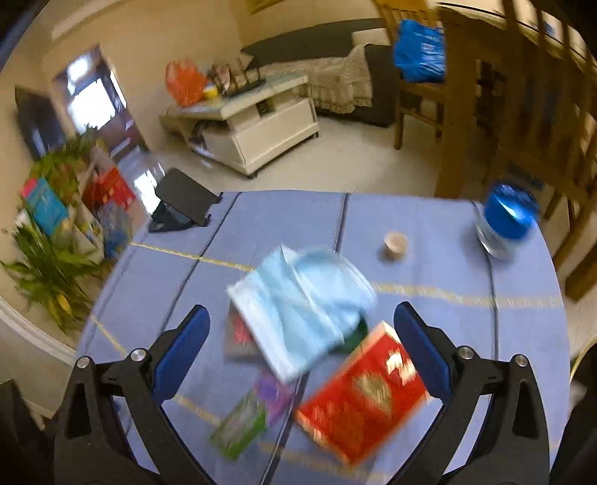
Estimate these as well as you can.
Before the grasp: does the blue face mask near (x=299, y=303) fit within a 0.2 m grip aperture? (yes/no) yes
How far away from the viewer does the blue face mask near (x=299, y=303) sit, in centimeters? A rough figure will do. About 15 cm from the camera.
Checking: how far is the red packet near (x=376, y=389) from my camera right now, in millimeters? The red packet near (x=376, y=389) sits about 124 mm away.
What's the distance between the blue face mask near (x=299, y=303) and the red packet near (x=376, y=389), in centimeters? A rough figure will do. Best guess: 8 cm.
